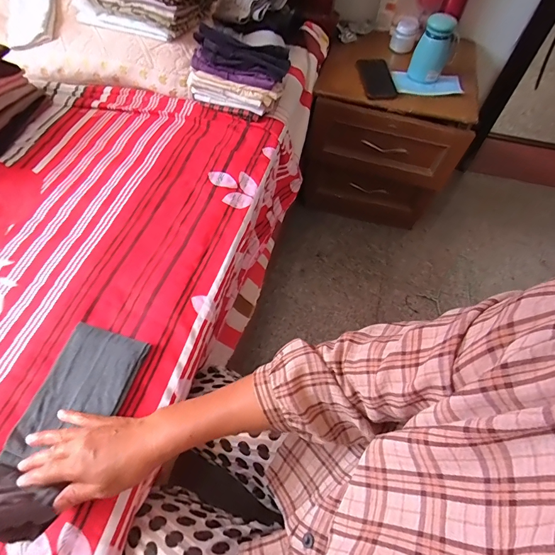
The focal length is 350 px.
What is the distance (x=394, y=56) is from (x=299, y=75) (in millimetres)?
311

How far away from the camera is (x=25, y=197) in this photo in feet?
2.14

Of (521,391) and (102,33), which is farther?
(102,33)

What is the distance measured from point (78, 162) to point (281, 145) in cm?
41.7

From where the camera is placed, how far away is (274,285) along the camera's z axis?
111.5cm

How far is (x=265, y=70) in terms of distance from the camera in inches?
28.69

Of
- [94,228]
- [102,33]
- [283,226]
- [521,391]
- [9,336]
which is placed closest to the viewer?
[521,391]

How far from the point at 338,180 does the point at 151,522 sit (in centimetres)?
97.9

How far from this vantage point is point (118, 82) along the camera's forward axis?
809 mm

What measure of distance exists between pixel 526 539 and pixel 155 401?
42.8cm

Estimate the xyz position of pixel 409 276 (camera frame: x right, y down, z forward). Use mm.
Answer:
(434, -3, 1152)

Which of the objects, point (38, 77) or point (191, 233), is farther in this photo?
point (38, 77)

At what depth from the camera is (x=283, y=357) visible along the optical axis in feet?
1.33

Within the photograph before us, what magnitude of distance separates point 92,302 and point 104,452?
24.1 centimetres

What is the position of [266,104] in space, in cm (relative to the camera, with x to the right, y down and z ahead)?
(-2.4, -37.0, 75.4)

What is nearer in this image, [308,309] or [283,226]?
[308,309]

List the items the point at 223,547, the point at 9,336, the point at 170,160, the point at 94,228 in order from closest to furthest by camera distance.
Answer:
the point at 223,547, the point at 9,336, the point at 94,228, the point at 170,160

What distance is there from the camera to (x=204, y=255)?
610 mm

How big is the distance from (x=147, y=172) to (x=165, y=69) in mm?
283

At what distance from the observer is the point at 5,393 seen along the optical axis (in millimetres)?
467

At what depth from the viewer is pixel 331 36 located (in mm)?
957

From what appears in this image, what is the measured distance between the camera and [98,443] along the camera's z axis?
38.7 centimetres

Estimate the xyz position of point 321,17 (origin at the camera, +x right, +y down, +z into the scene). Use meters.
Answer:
(0.116, -0.691, 0.936)
